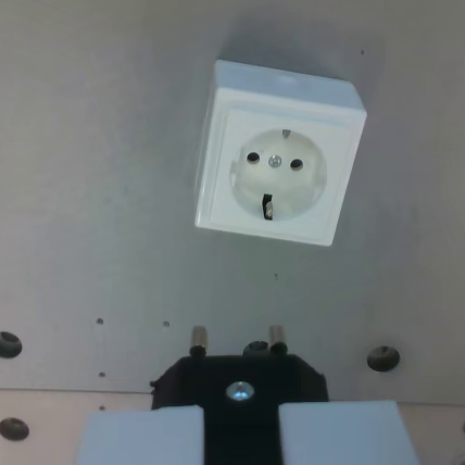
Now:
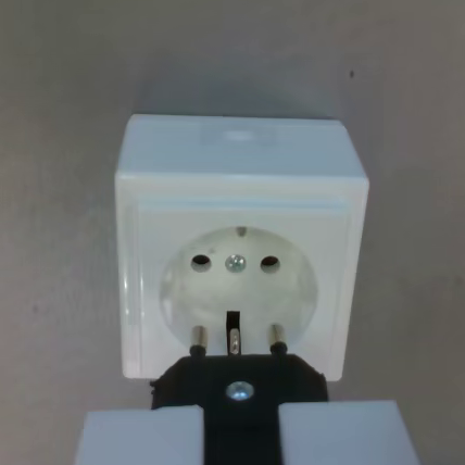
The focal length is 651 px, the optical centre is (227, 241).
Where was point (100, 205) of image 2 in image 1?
[182, 120]
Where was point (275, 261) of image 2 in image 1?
[300, 163]
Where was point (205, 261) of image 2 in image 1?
[256, 158]
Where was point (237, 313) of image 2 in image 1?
[270, 196]
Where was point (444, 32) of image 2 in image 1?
[423, 31]
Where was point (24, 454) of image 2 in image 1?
[94, 299]
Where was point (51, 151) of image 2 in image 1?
[157, 78]
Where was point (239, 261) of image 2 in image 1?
[277, 160]
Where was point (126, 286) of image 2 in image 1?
[210, 161]
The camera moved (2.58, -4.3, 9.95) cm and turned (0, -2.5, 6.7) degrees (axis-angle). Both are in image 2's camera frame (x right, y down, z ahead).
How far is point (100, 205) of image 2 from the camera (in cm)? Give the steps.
Same point in image 1: (182, 120)
Lens distortion: small
With the camera's turn undone = (182, 120) rotated by (0, 2.5, -6.7) degrees = (197, 125)
Shift in x = 197 - 100 = 97 px
Pixels from centre = 197 - 227 = -30 px
Depth = (focal length × move right - pixels from centre × move ahead) / shift = (651 × 2.58 - (-30) × 9.95) / 97 = (1679.58 - (-298.5)) / 97 = 1978.08 / 97 = 20.4 cm
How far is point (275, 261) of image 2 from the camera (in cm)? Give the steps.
Same point in image 1: (300, 163)
Lens distortion: small
With the camera's turn undone = (300, 163) rotated by (0, 2.5, -6.7) degrees = (319, 153)
Shift in y = 153 - 261 = -108 px
Pixels from centre = 153 - 241 = -88 px
Depth = (focal length × move down - pixels from centre × move ahead) / shift = (651 × (-4.3) - (-88) × 9.95) / (-108) = (-2799.3 - (-875.6)) / (-108) = -1923.7 / (-108) = 17.8 cm
